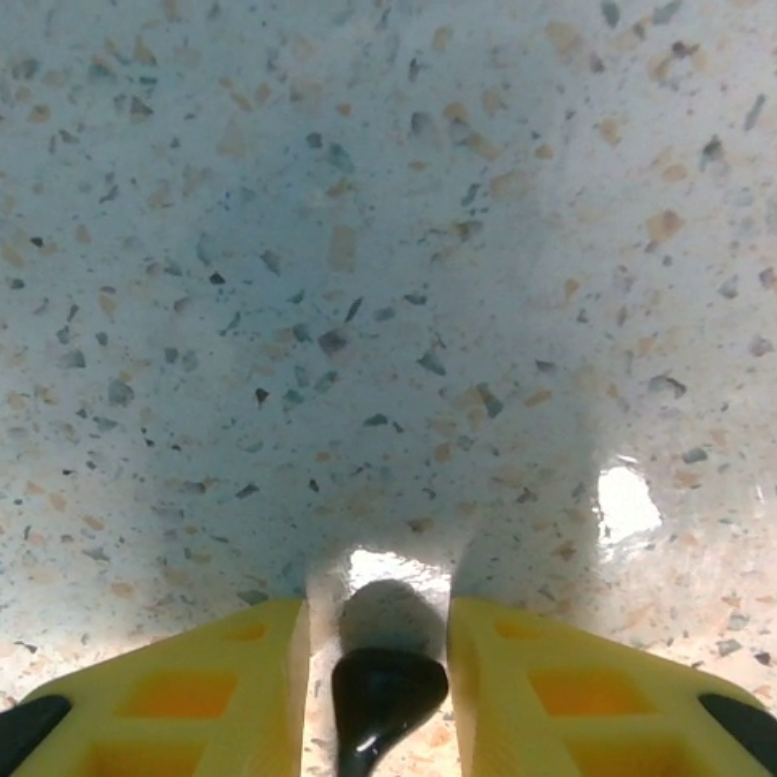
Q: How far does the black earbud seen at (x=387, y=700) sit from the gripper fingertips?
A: 1.0 cm
